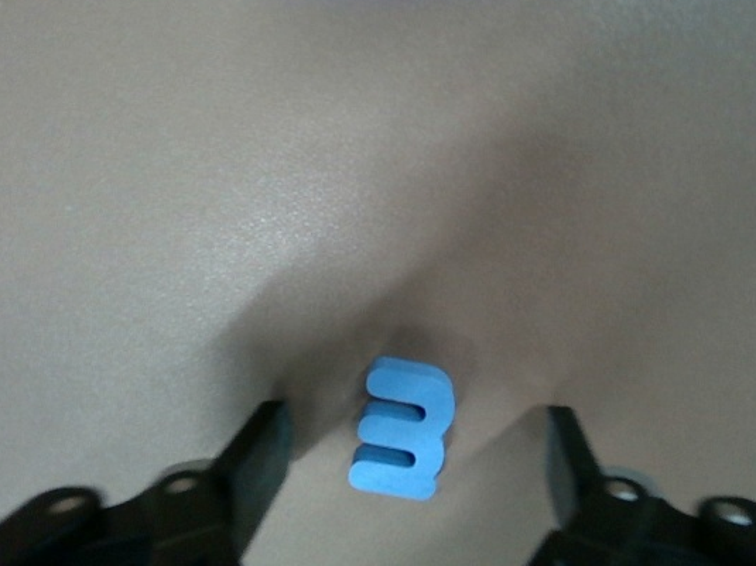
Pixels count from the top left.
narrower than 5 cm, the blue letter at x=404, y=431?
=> Yes.
